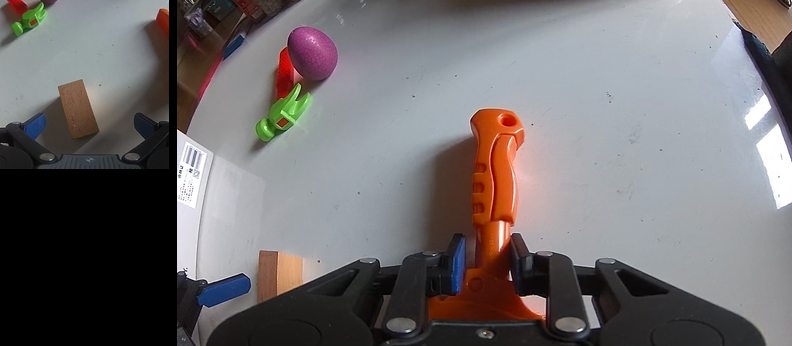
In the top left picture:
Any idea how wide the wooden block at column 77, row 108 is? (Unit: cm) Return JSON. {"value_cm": 2.8}
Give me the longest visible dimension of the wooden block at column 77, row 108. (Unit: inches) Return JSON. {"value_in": 2.3}
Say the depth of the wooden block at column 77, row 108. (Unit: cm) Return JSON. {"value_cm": 14.6}
